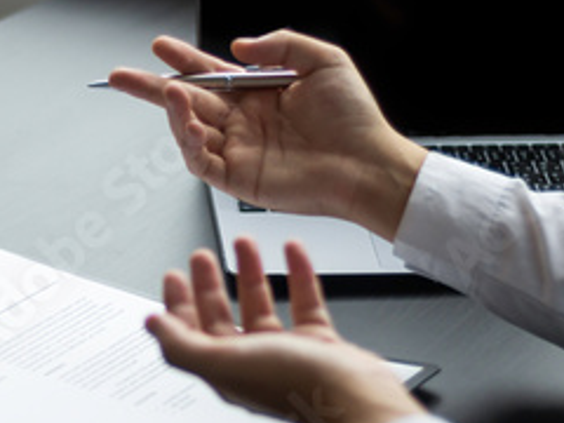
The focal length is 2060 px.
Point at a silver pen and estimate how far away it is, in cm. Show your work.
Position in the image: (231, 81)
Endpoints: (90, 85), (297, 78)
Size in the image = √((297 - 90)² + (85 - 78)²) = 207 px
Real size ≈ 12.5 cm
Depth = focal length × real size / size in the image = 2060 × 12.5 / 207 = 124.4 cm
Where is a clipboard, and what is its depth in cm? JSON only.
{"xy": [52, 391], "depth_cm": 111.8}
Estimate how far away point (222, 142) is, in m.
1.252
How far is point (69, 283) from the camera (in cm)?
122.8
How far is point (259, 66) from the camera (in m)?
1.248
